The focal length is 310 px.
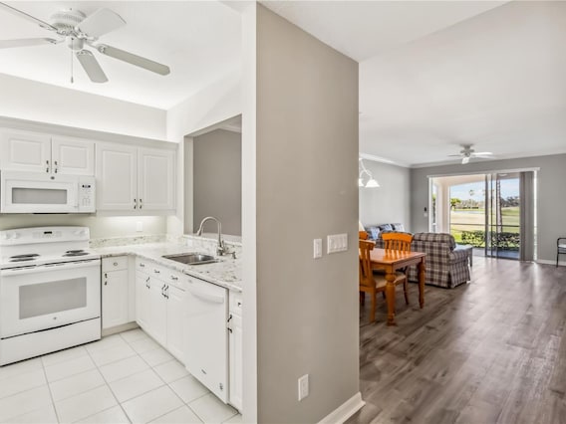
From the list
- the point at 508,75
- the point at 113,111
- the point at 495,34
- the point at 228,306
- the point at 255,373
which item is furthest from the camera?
the point at 113,111

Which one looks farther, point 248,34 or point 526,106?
point 526,106

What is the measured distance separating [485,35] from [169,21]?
7.89ft

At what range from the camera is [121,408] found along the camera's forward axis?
2.15 metres

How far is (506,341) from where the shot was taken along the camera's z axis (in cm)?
307

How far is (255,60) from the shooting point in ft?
5.09

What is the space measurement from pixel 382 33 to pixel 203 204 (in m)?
3.13

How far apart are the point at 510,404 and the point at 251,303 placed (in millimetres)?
2020

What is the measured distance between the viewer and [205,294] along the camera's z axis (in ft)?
7.03

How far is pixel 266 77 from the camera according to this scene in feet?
5.24

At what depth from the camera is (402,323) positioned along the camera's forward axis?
11.7 ft

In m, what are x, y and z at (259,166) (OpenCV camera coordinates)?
(-0.12, -0.23, 1.57)

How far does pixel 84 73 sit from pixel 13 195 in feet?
4.48

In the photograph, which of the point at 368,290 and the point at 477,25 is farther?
the point at 368,290

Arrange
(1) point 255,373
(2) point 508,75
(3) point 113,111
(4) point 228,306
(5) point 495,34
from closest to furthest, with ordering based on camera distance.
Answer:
(1) point 255,373
(4) point 228,306
(5) point 495,34
(2) point 508,75
(3) point 113,111

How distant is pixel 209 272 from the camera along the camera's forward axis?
2300 millimetres

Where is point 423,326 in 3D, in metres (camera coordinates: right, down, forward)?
(1.58, 1.30, 3.47)

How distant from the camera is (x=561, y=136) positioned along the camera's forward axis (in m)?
5.69

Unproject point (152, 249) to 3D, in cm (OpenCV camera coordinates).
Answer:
(-152, 44, 362)

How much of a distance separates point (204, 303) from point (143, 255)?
136 centimetres

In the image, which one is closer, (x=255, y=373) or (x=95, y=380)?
(x=255, y=373)

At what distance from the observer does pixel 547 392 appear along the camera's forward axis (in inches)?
88.3

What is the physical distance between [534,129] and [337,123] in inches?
203
